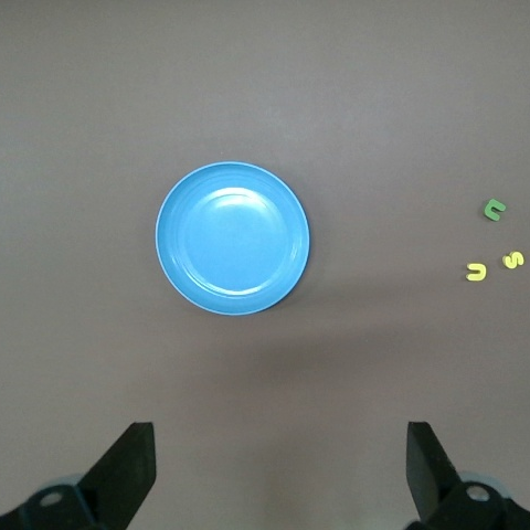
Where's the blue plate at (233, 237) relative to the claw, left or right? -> Left
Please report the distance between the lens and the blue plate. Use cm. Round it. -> Roughly 57 centimetres
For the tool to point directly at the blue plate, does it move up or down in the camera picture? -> Up
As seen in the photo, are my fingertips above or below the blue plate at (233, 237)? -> Below
